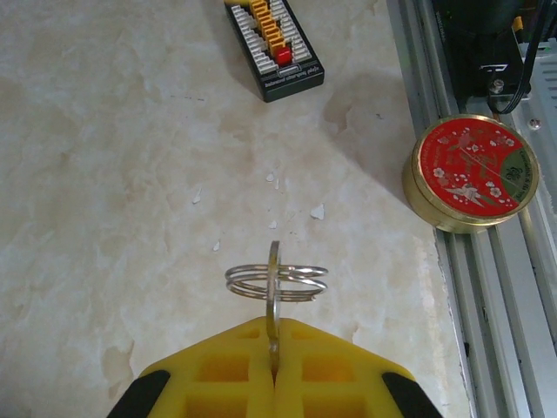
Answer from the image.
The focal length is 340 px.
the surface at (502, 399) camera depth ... 26.3 centimeters
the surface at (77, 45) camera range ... 40.7 centimeters
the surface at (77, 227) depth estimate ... 32.5 centimeters
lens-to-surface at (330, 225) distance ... 31.1 centimeters
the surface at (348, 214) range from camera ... 31.3 centimeters
